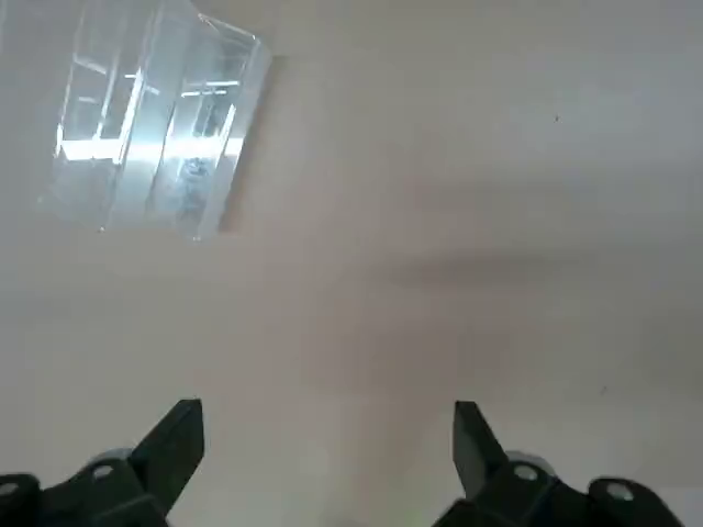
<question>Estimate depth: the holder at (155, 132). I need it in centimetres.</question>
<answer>54</answer>
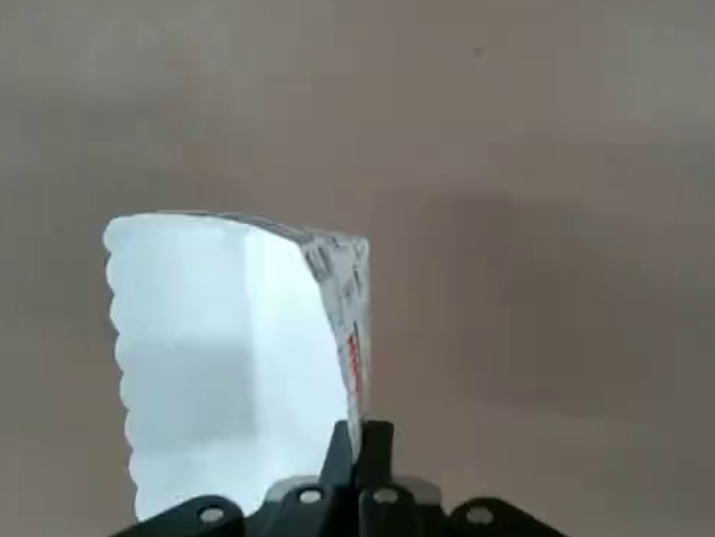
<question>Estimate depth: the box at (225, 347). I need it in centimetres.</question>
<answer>18</answer>
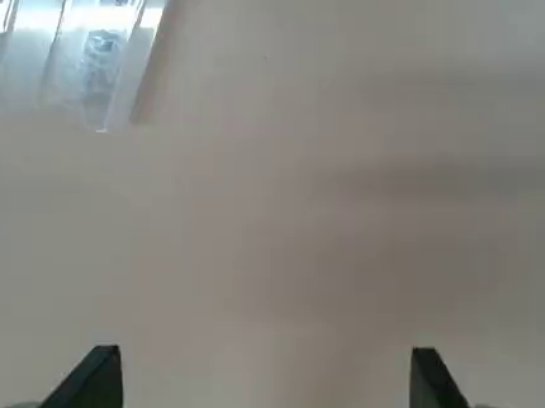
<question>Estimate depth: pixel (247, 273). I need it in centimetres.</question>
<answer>58</answer>
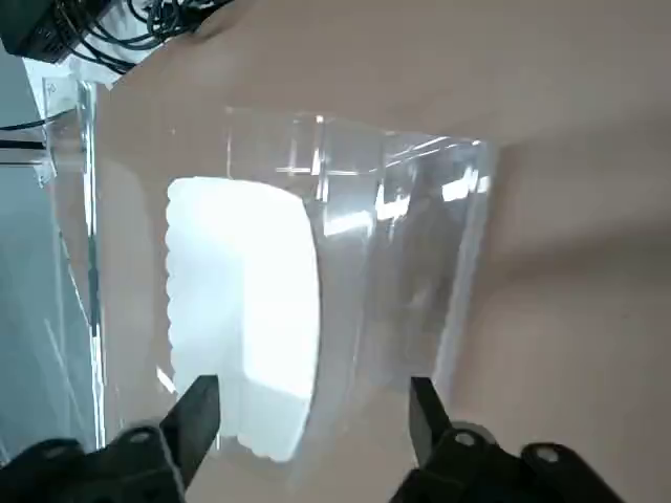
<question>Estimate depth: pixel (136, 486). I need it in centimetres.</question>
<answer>8</answer>
